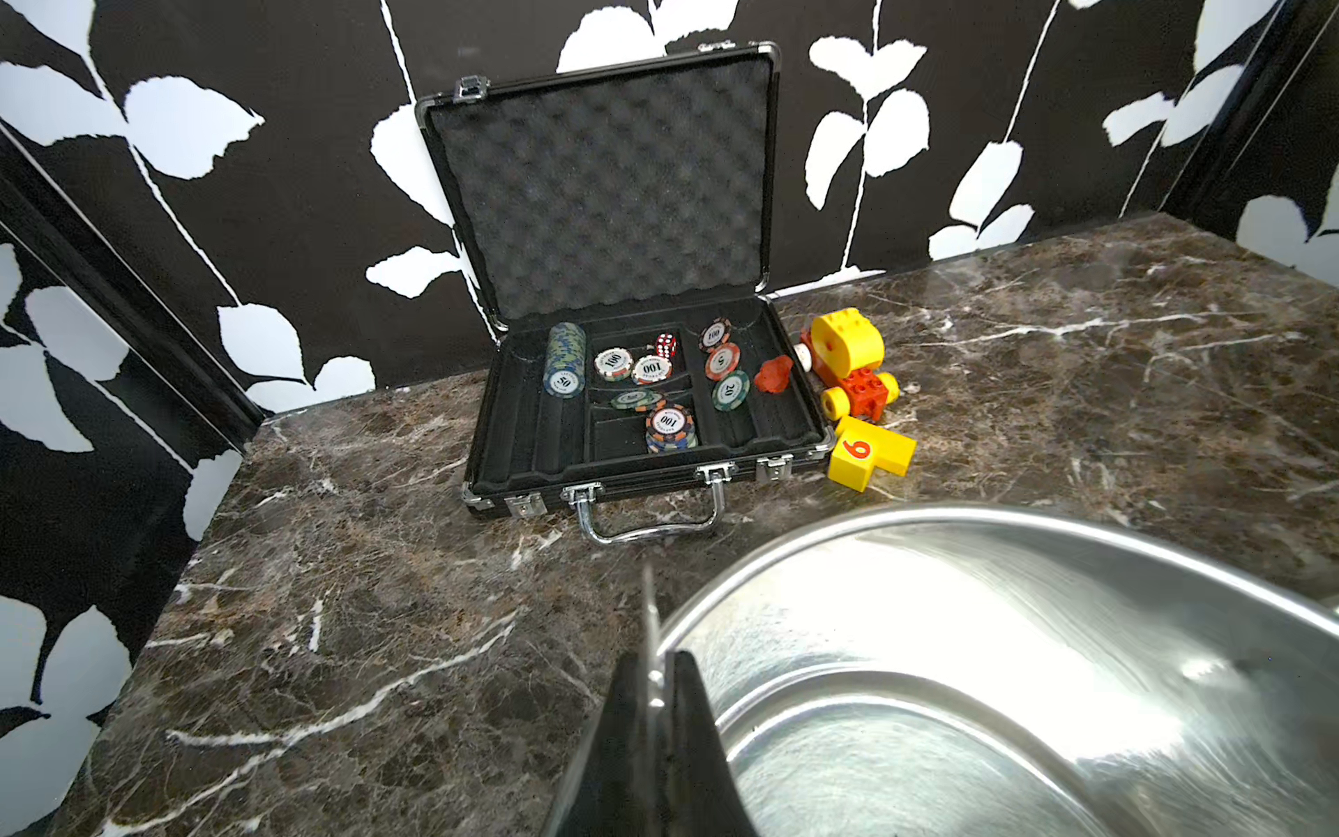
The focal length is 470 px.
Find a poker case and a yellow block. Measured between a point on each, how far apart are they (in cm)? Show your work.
Poker case: at (607, 172), depth ≈ 42.5 cm
Yellow block: at (848, 341), depth ≈ 39.2 cm
Gap in the image plane ≈ 25.2 cm
Depth gap = 42.5 - 39.2 = 3.3 cm
Total distance = sqrt(gap in the image plane^2 + depth gap^2) = sqrt(25.2^2 + 3.3^2) = 25.4 cm
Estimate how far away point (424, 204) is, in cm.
44.7
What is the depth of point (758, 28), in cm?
41.7
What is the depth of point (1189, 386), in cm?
40.3
